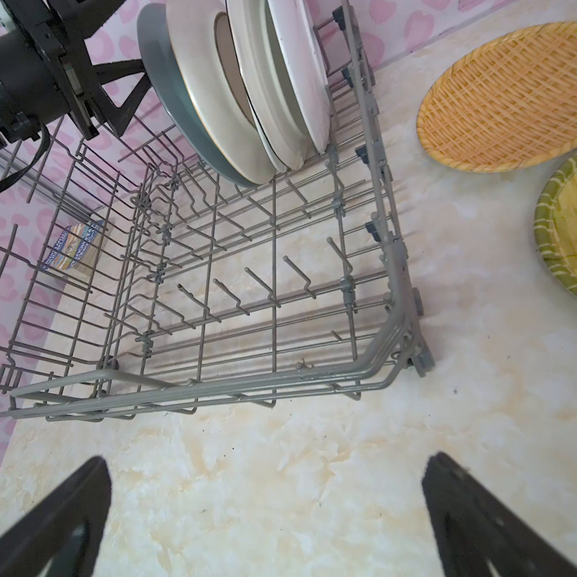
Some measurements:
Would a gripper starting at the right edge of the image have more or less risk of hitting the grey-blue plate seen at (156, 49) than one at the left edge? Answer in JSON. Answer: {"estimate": "less"}
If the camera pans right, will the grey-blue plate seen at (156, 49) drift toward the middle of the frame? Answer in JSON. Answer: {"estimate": "no"}
